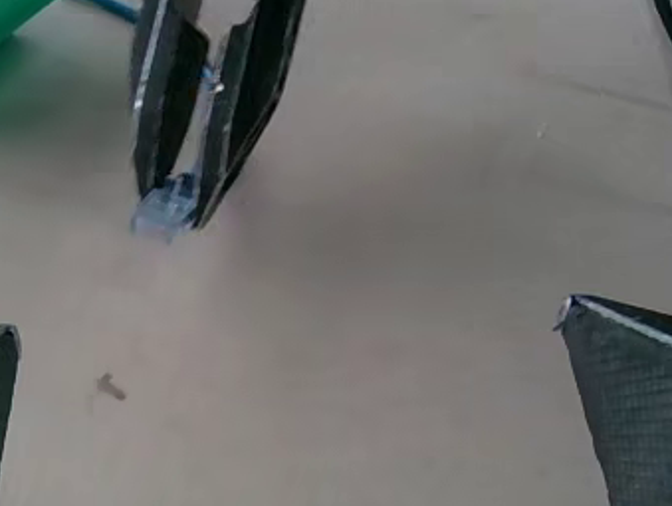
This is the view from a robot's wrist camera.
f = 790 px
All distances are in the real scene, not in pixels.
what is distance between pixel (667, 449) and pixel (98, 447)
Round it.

11 cm

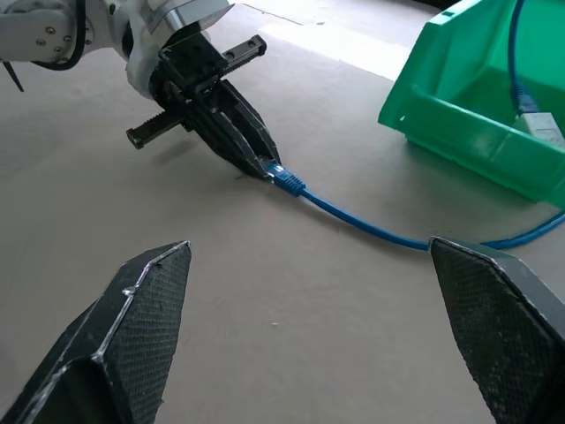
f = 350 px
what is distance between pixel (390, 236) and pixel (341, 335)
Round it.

7 cm

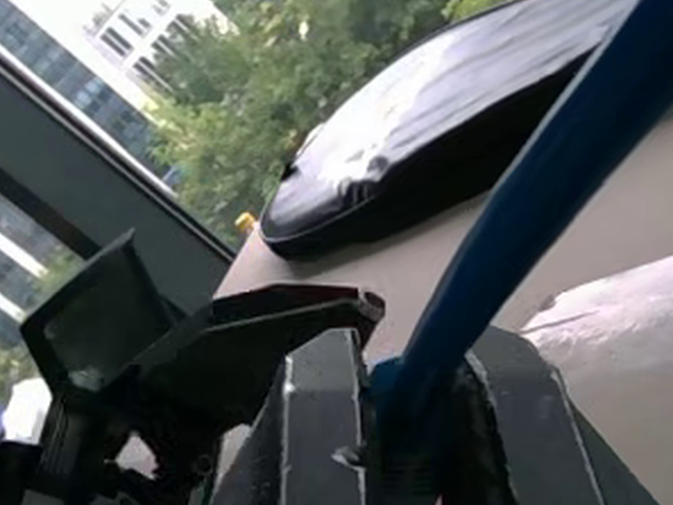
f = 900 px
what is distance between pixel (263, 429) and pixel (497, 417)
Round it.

2 cm

